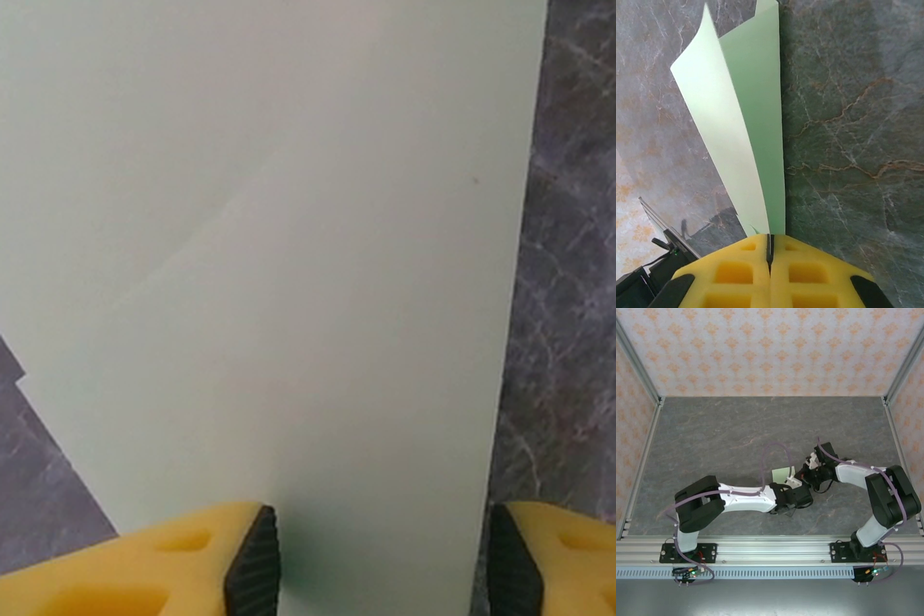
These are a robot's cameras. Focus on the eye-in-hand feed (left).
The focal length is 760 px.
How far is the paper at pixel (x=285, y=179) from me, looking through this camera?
10.2 centimetres.
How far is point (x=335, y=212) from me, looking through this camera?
9.9 centimetres.
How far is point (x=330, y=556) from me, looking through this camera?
10.6 centimetres.
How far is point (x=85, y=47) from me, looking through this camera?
10.8 centimetres.
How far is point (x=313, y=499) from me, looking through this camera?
10.5 centimetres.
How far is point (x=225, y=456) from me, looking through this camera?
10.9 centimetres.
